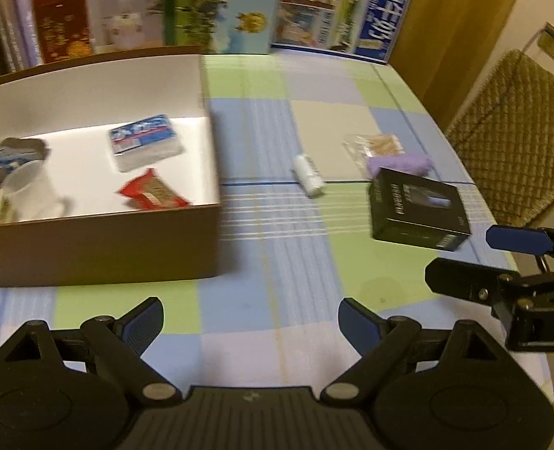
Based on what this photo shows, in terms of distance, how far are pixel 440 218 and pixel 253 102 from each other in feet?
1.050

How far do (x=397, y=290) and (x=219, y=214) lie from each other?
22.5 centimetres

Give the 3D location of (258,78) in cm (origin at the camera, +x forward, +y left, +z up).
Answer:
(50.2, 3.0, 25.6)

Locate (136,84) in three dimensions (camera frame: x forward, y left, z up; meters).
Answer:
(0.340, 0.176, 0.182)

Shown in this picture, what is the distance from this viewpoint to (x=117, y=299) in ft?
0.860

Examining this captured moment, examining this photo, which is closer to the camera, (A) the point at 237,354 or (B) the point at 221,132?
(A) the point at 237,354

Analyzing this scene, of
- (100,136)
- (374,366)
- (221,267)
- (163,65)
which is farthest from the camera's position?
(100,136)

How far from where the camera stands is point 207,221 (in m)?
0.213

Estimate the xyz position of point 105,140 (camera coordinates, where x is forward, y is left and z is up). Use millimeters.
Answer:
(365, 230, 115)

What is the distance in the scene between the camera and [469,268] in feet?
0.423

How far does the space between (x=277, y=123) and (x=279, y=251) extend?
0.212 meters

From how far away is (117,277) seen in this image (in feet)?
0.843

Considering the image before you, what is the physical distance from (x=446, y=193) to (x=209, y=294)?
1.045ft

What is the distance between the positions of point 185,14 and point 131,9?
0.321 ft

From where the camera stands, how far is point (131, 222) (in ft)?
0.635

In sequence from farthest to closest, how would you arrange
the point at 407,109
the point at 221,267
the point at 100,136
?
the point at 407,109 > the point at 100,136 > the point at 221,267

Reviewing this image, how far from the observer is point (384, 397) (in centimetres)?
5.6

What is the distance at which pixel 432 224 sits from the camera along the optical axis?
1.094 ft

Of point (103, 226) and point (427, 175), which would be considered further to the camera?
point (427, 175)

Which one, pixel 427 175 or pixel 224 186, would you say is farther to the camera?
pixel 427 175

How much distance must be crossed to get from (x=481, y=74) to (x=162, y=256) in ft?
3.652

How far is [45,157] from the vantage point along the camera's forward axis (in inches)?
13.01

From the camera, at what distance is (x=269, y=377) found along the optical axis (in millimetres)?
252
